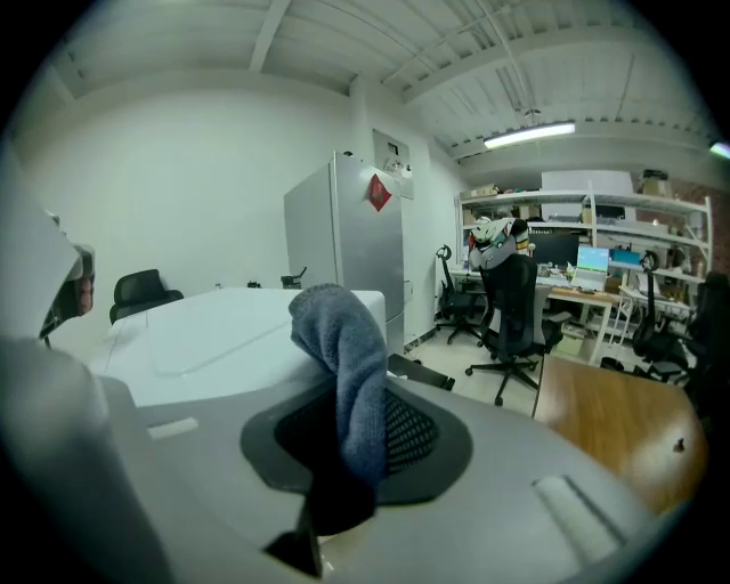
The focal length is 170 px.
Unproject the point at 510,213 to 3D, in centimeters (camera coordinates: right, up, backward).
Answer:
(255.8, 133.7, -231.8)

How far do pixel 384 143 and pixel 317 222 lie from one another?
1147mm

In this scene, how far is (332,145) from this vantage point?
1.19m

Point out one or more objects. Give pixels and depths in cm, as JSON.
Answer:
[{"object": "cloth", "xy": [343, 366], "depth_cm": 8.4}]

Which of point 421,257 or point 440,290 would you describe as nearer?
point 421,257

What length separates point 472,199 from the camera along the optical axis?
87.22 inches

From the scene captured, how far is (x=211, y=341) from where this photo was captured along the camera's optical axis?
0.12 metres

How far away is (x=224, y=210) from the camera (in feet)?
2.79

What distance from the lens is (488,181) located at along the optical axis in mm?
2550

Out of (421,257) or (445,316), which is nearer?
(421,257)

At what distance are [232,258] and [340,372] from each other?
1.21 meters

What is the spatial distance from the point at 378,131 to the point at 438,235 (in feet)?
4.92

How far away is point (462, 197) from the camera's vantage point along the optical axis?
2.33 m

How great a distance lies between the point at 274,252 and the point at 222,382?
1194 mm

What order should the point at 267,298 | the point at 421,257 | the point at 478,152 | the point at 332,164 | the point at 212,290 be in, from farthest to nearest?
the point at 478,152 → the point at 421,257 → the point at 212,290 → the point at 332,164 → the point at 267,298

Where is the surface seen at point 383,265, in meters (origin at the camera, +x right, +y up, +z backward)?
(0.108, 0.135, -0.910)

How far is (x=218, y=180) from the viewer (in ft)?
2.57

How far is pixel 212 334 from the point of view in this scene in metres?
0.13
